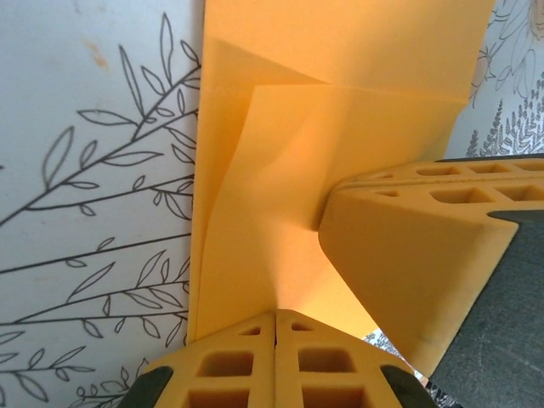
What's the distance from my viewpoint to the paper at (x=263, y=212) (inches)? Answer in a sentence. The camera is 2.9 in from the paper at (x=263, y=212).
What's the z-distance of the spot at (x=401, y=152) from the camera (inches)? Answer in a sentence. I'd say 3.9 in.
If I'm looking through this camera, how far away is the spot at (x=118, y=314) (inches)? Tell me briefly. Roughly 2.5 in from the viewpoint.
Measure the spot at (x=113, y=316) to the paper at (x=263, y=212), straight line. [inches] Tell me briefly. About 1.4 in.
camera to the spot at (x=223, y=297) distance pls
[inches] Answer in a sentence. It's 3.1 in away.
Is the distance from the camera to the spot at (x=191, y=167) smaller than the distance from the camera to the spot at (x=452, y=48)? (yes/no) yes
I want to know how far the spot at (x=418, y=122) is from the camera. [inches] Tell me briefly. Maybe 3.9 in.
How far is the spot at (x=452, y=48) located from the spot at (x=401, y=152) (inches)? Tell me briefly. About 1.3 in, straight-line.
